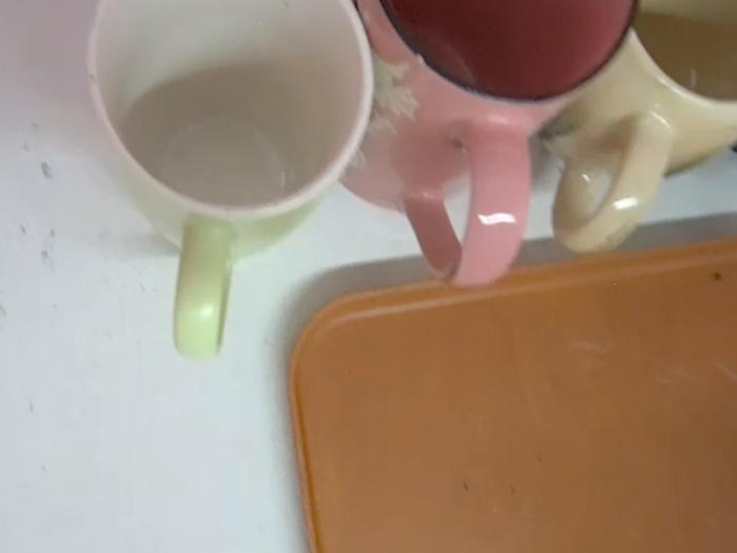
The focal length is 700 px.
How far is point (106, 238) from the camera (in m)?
0.291
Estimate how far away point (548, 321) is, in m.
0.320
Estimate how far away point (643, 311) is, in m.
0.330
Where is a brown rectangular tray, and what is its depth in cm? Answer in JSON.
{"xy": [588, 472], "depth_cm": 31.6}
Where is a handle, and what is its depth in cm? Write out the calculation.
Location: (211, 237)
Edges: (194, 359), (211, 220)
Apparent size = sqrt((211 - 194)**2 + (359 - 220)**2) = 140 px
Real size ~ 4.0 cm
Distance = focal length * real size / apparent size = 700 * 4.0 / 140 = 20.0 cm
